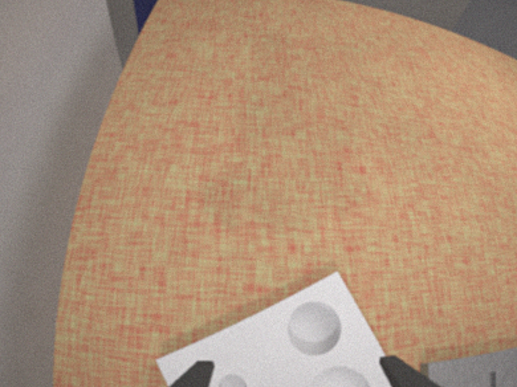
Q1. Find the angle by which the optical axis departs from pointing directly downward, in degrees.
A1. 29

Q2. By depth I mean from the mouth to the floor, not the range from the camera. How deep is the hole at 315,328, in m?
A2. 0.012

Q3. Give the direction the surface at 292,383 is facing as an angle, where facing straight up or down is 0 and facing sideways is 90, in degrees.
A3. 0

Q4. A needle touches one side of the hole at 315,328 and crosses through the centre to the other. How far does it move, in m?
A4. 0.042

